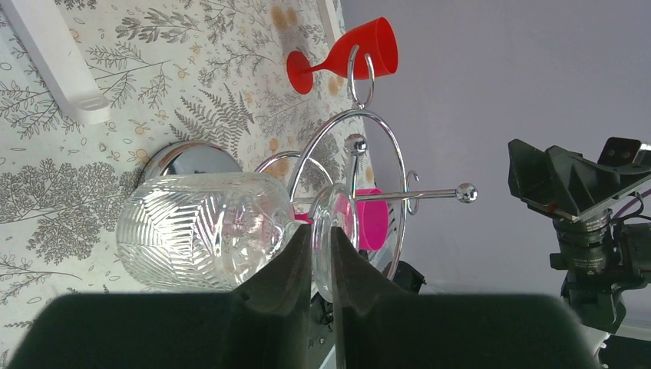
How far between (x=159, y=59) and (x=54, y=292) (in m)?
0.249

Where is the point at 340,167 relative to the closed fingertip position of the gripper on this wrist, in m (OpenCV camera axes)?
(0.030, -0.061, 0.548)

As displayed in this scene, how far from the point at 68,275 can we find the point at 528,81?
81.1 centimetres

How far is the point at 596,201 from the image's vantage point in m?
0.363

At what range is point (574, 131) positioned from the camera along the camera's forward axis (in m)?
0.676

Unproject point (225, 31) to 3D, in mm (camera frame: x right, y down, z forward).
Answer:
(-137, -210, 442)

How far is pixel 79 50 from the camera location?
0.295 meters

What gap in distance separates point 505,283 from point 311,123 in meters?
0.676

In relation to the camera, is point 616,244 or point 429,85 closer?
point 616,244

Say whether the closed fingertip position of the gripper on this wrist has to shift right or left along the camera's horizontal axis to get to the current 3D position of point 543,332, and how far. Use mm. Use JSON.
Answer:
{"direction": "right", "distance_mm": 23}

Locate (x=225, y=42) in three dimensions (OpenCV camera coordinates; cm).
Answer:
(-13.7, -19.5, 44.2)

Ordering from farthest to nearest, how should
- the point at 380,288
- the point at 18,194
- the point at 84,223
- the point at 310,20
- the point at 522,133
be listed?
1. the point at 522,133
2. the point at 310,20
3. the point at 84,223
4. the point at 18,194
5. the point at 380,288

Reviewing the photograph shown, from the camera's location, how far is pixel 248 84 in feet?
1.562

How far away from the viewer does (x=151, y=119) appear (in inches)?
13.84

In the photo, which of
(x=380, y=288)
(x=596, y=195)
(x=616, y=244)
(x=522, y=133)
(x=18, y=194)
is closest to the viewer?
(x=380, y=288)

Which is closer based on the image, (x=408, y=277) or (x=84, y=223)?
(x=84, y=223)

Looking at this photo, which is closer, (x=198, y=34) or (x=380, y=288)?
(x=380, y=288)

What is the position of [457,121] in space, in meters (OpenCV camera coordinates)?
(0.305, -0.155, 0.772)

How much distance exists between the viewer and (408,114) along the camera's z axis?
819 mm

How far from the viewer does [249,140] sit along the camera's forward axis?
47.5cm

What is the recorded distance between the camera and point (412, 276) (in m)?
0.622

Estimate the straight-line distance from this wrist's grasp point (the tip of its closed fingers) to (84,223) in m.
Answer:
0.262

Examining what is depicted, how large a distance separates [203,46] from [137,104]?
4.88 inches

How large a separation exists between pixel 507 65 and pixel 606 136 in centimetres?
24.1

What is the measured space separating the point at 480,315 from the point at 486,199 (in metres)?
0.863

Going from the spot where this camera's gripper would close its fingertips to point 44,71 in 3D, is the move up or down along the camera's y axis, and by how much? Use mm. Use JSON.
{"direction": "up", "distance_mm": 113}

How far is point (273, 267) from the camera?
0.307 ft
